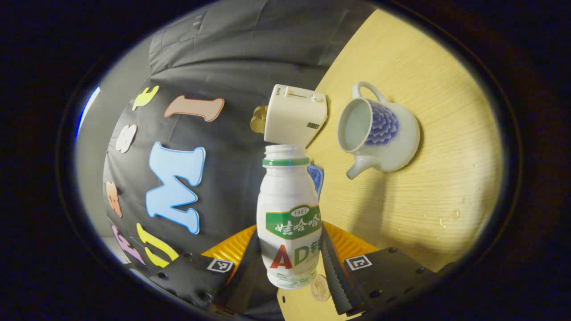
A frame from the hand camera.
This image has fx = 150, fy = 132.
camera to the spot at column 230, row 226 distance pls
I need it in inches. 17.7in
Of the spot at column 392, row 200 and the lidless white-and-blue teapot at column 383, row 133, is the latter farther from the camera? nope
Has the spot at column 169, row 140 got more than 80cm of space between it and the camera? nope
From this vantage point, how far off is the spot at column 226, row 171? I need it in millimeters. 481mm
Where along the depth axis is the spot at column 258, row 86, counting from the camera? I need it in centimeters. 56.8cm
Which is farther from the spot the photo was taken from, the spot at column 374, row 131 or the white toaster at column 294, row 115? the white toaster at column 294, row 115
